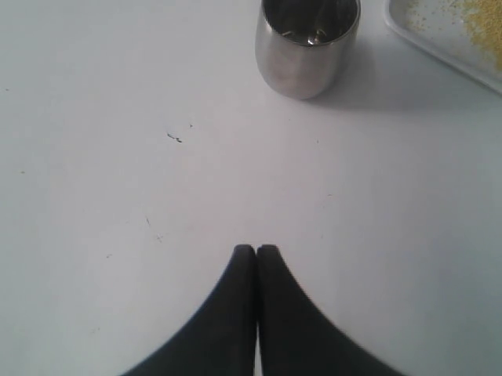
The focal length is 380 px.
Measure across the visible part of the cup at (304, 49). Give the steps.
Actual size ≈ 7.0 cm
Edge pixels: (255, 49), (351, 49)
Size in pixels = 351 - 255 = 96 px
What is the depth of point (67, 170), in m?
0.30
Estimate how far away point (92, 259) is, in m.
0.28
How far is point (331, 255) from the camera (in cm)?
28.0
